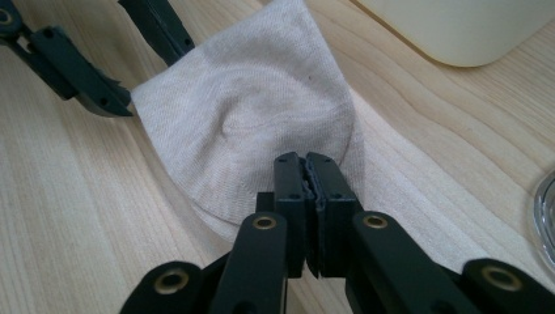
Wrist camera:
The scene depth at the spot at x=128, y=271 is 4.3 inches.
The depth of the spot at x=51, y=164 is 5.2 inches.
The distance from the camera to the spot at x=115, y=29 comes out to 6.6 inches.
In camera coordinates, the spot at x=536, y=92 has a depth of 5.4 inches.
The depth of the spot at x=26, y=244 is 4.6 inches.
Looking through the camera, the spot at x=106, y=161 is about 5.1 inches away.
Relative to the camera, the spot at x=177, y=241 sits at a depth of 4.5 inches.
